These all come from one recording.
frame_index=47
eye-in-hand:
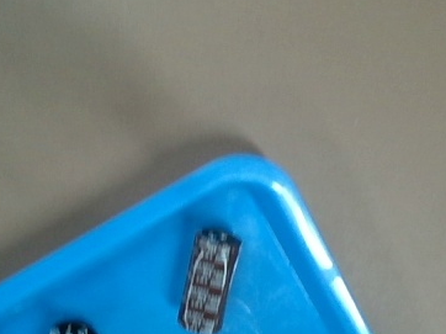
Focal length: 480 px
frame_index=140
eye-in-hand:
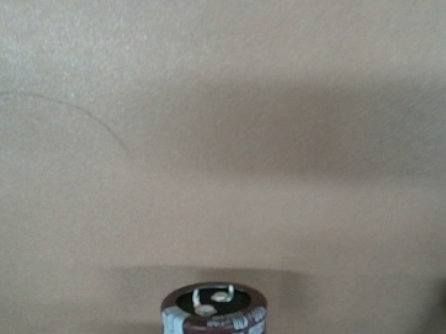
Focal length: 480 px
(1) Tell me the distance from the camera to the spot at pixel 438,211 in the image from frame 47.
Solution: 0.320 m.
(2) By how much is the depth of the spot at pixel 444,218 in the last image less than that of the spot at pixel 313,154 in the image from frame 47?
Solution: 0.147 m.
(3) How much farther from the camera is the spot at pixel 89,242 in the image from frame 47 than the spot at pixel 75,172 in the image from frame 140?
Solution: 0.103 m.
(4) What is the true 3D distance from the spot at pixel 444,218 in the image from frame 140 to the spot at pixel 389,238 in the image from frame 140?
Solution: 0.019 m.
